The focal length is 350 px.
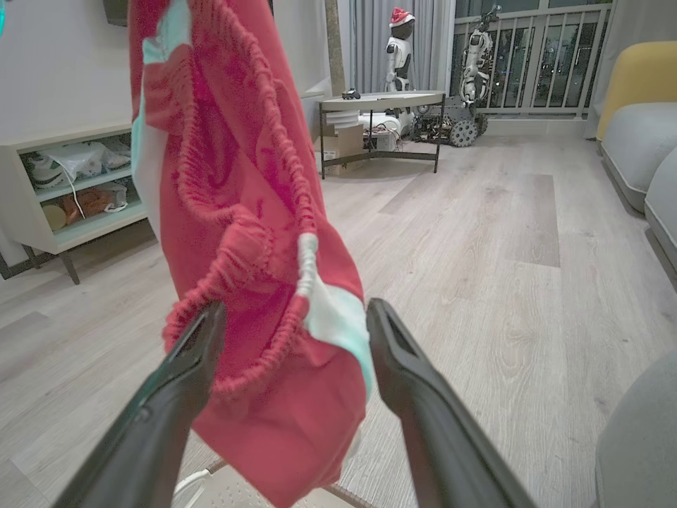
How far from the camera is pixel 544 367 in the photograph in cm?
85.3

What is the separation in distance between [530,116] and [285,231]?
415.7cm

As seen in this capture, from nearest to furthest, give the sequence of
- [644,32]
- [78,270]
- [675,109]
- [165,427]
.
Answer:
[165,427], [78,270], [675,109], [644,32]

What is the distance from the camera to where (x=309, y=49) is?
9.471ft

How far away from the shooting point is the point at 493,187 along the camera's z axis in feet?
6.879

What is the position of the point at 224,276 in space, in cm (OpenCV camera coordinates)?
(-4.4, 0.9, 13.3)

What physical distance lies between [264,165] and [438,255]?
4.168ft

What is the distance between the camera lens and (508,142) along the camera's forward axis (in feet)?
10.597

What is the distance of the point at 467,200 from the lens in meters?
1.908

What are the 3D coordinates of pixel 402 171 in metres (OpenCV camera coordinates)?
(0.432, -0.565, 2.508)

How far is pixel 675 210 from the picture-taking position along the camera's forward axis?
121.8 cm

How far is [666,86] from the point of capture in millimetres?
2281

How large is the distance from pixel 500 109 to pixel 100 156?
3.733 meters

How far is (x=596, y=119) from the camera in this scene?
316.8cm

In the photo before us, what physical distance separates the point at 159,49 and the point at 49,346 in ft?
3.780

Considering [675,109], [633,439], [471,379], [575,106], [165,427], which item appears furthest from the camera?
[575,106]

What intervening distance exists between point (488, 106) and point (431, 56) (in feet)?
2.450

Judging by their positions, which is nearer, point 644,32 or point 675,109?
point 675,109

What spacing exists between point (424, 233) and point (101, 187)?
4.580 feet

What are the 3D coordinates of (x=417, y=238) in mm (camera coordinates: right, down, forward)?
(321, -63, 1510)

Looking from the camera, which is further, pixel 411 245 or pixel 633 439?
pixel 411 245

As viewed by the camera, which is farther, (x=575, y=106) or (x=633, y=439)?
(x=575, y=106)

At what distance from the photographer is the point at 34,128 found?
1.295 meters
